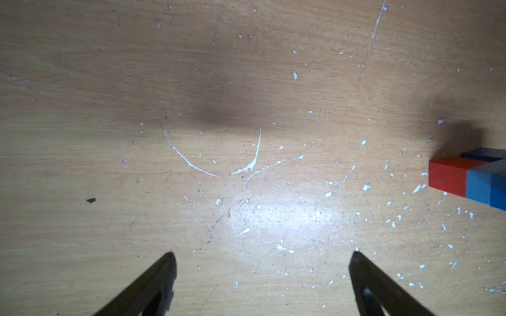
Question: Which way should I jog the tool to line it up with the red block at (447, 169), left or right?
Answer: Right for the red block at (447, 169).

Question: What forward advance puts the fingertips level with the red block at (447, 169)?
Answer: Still 122 mm.

